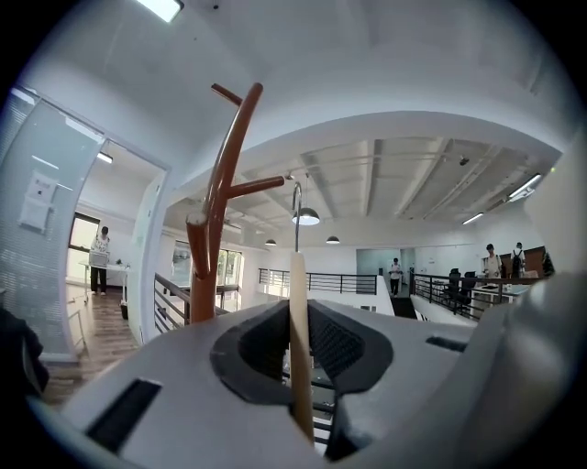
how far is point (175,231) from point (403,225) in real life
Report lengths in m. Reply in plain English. It comes to 8.78 m.
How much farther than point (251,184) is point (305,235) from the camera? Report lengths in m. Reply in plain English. That's about 6.52 m.
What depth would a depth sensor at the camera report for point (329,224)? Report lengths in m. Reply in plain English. The depth is 6.43 m.
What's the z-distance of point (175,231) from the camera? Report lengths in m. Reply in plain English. Roughly 3.73 m.
